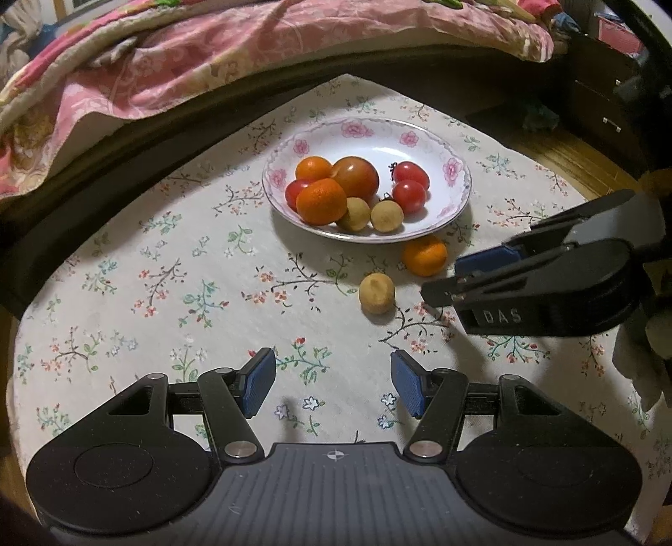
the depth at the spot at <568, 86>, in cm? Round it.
around 83 centimeters
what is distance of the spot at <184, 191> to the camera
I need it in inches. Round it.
around 12 inches
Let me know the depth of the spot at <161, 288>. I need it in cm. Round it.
around 24 centimeters
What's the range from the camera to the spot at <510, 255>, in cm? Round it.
around 18 centimeters
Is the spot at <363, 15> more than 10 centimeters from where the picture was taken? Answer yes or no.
yes
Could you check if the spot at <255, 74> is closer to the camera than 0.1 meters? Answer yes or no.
no
